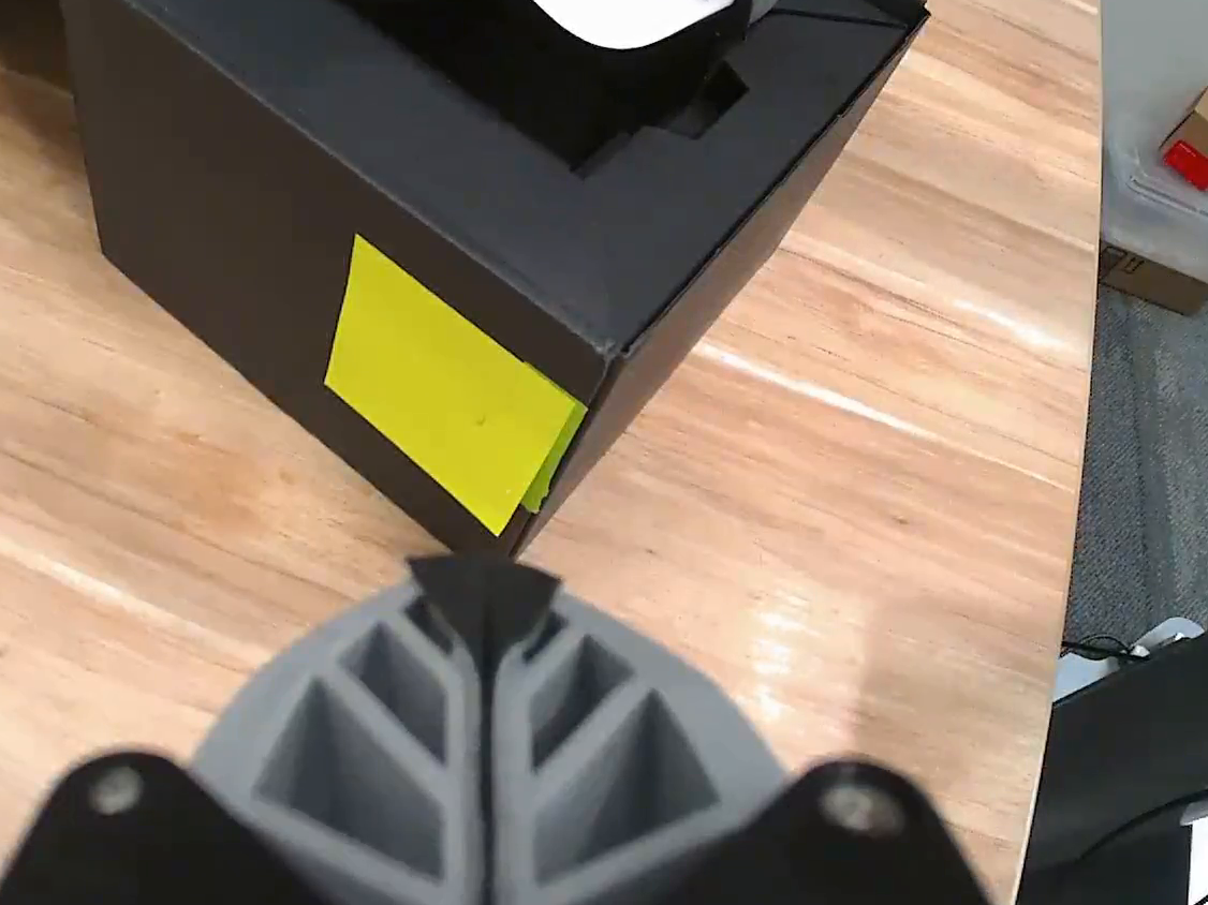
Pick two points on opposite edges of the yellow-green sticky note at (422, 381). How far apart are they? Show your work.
Real span ≈ 8.3 cm
Endpoints: (339, 319), (550, 477)
Apparent span = √((550 − 339)² + (477 − 319)²) = 264 px
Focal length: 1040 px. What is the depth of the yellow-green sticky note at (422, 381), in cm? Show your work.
Distance from the camera = focal length × real span / apparent span = 1040 × 8.3 / 264 = 32.7 cm
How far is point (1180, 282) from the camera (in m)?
1.605
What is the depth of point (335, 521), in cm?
37.6
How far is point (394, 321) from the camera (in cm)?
31.0
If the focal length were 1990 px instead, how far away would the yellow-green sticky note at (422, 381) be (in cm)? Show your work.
Distance from the camera = focal length × real span / apparent span = 1990 × 8.3 / 264 = 62.6 cm
